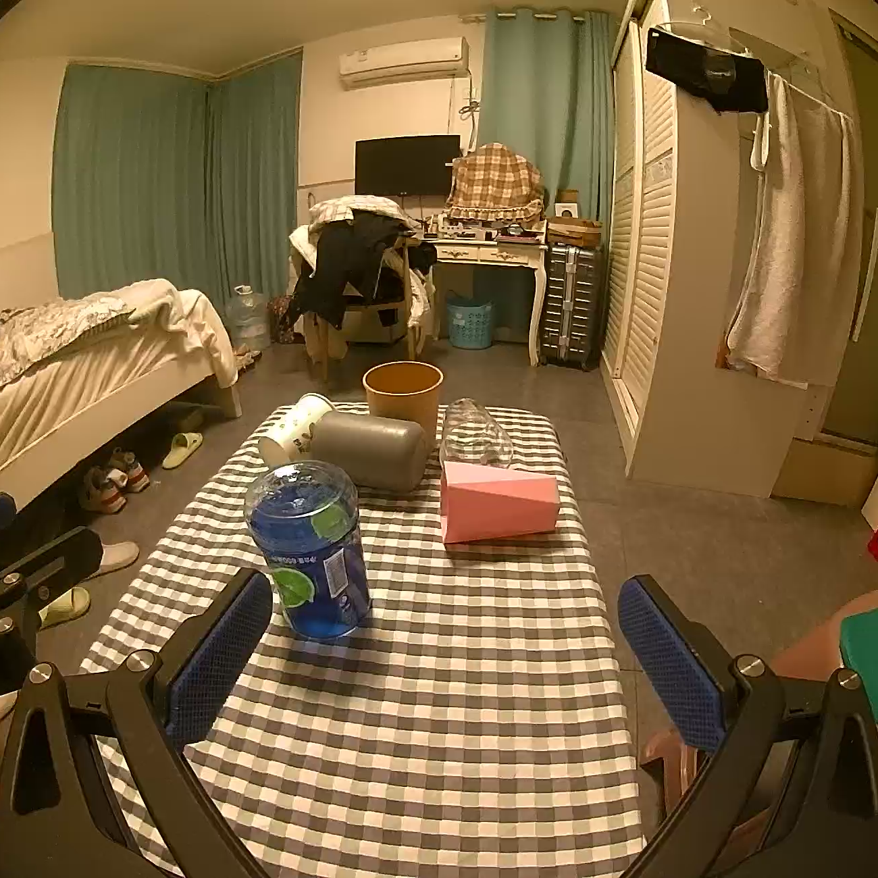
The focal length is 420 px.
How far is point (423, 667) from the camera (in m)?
0.25
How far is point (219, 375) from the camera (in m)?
1.54
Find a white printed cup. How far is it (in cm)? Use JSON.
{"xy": [287, 443], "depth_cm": 40.2}
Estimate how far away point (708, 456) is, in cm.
122.7
